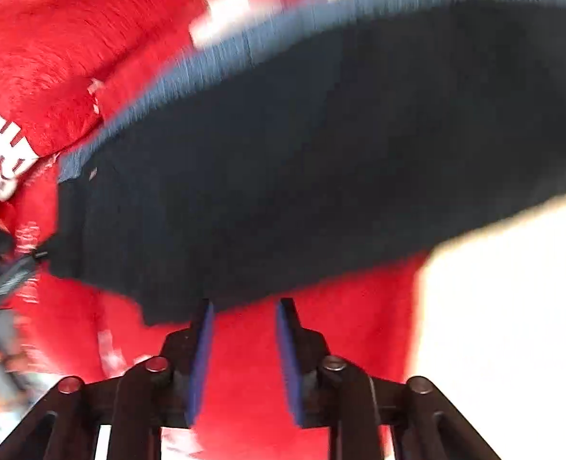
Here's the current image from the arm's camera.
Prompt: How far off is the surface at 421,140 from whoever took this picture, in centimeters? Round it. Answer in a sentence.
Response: The camera is separated from the surface at 421,140 by 15 centimeters.

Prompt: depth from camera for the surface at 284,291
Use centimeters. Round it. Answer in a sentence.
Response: The distance from the camera to the surface at 284,291 is 18 centimeters.

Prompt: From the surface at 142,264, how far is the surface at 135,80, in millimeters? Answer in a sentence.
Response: The surface at 142,264 and the surface at 135,80 sit about 223 millimeters from each other.

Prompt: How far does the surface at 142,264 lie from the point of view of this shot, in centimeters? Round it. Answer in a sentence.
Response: Measured from the camera, the surface at 142,264 is 25 centimeters away.

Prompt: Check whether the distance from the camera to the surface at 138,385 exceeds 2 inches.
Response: yes

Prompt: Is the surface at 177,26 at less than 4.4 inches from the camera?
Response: no

